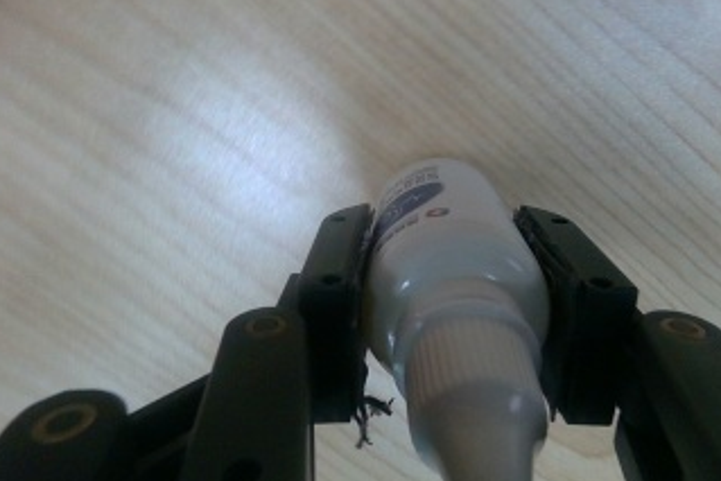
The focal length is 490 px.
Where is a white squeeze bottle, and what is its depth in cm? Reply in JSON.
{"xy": [457, 294], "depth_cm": 7.2}
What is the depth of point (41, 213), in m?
0.127
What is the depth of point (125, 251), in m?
0.131
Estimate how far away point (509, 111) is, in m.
0.119
